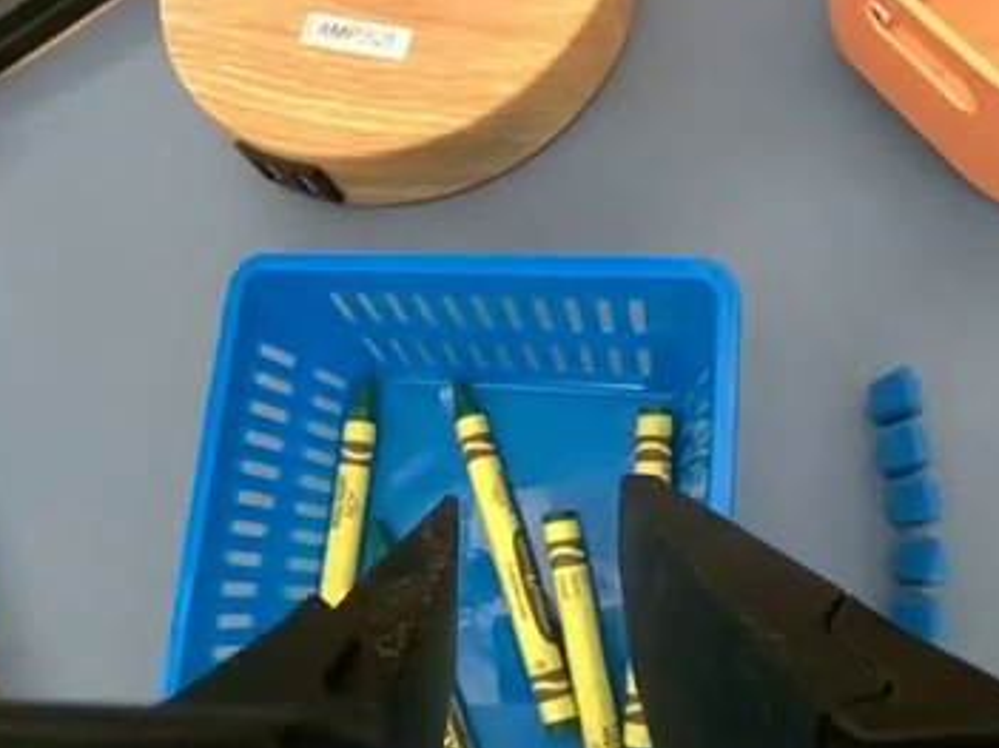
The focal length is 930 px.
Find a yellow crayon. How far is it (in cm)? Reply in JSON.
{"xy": [539, 638], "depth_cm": 22.3}
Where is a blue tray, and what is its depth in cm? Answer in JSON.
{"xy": [582, 337], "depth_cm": 21.4}
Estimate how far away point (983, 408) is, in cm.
21.4
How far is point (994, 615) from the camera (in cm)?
20.3
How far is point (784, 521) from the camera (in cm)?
22.1
